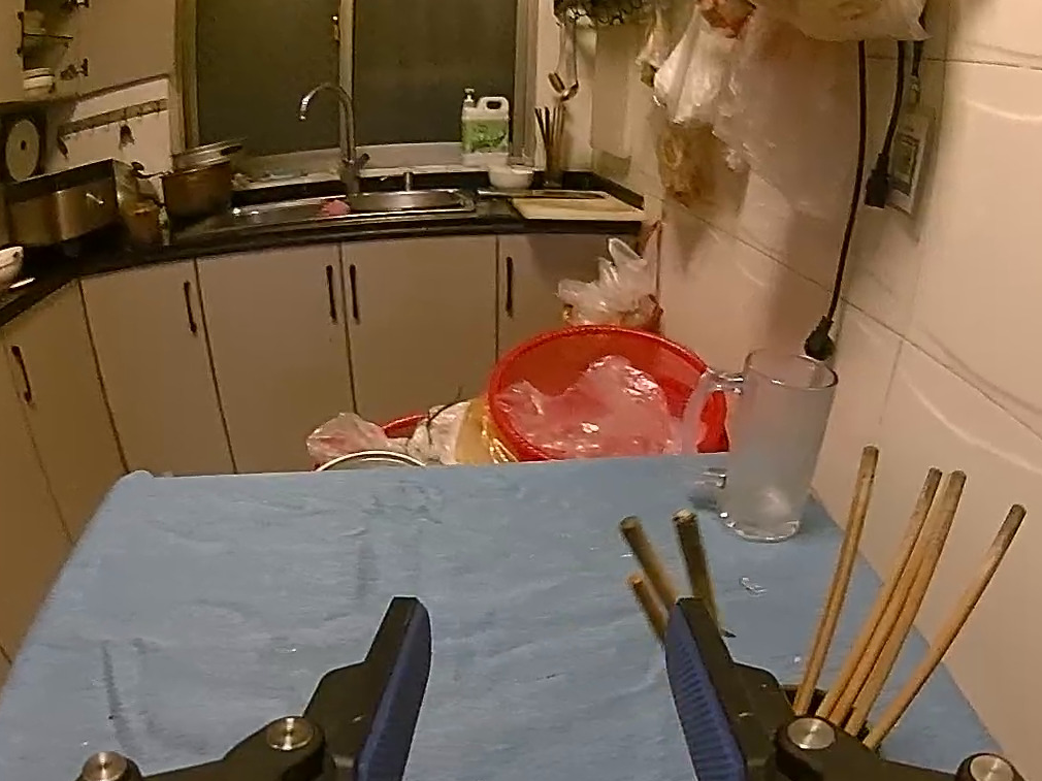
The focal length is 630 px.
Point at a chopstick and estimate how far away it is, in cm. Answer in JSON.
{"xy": [833, 608], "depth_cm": 25.8}
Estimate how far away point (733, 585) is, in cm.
47.6
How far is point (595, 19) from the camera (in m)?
1.502
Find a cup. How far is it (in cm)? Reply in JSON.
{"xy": [781, 412], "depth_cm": 47.2}
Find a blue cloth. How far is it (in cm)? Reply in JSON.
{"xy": [202, 608], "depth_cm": 41.7}
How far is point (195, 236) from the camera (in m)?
1.315
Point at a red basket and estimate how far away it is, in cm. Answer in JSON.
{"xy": [552, 361], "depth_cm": 98.3}
